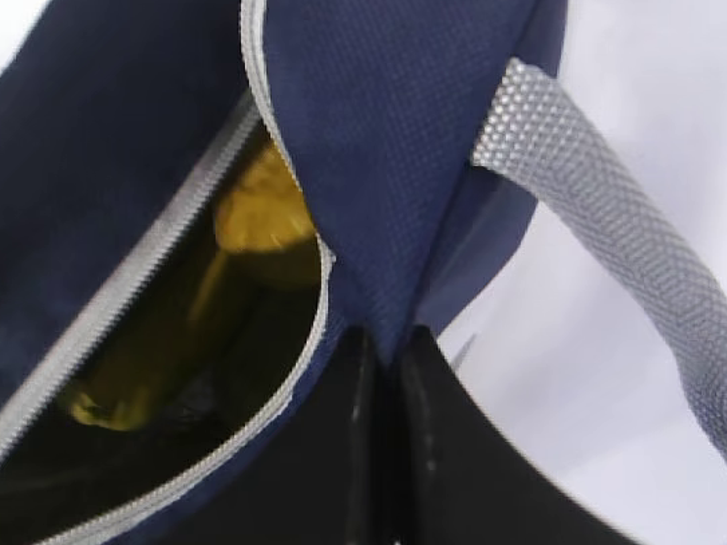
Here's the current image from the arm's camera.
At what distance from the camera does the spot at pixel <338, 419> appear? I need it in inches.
I'd estimate 3.4 inches.
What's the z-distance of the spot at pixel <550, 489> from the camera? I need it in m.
About 0.071 meters.
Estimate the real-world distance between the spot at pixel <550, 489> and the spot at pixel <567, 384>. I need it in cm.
Roughly 29.9 centimeters.
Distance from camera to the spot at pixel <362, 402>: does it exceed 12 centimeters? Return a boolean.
False
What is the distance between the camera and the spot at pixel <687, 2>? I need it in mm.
Looks like 370 millimeters.
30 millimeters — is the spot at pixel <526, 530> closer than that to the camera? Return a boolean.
False
